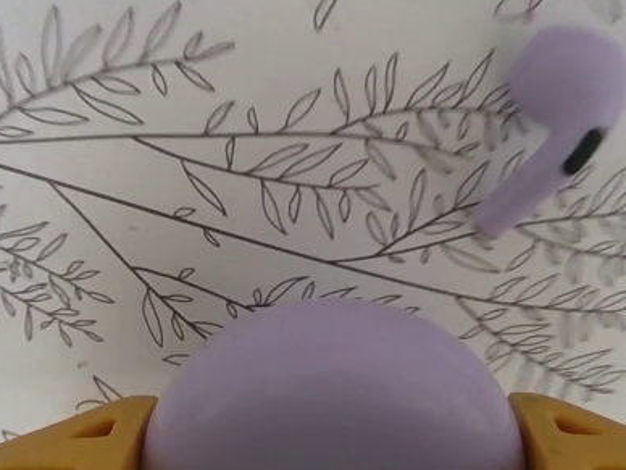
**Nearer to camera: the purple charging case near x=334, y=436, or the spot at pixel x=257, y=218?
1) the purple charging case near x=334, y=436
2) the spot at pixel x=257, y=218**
1

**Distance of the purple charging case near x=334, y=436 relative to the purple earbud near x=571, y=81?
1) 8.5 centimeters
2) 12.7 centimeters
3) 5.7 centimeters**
3

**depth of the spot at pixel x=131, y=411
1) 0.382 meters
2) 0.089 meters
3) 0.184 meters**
2

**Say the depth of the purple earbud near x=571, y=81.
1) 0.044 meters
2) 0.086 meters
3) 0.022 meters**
2

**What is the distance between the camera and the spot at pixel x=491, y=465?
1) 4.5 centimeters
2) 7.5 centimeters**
2

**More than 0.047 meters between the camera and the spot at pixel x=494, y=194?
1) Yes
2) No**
1

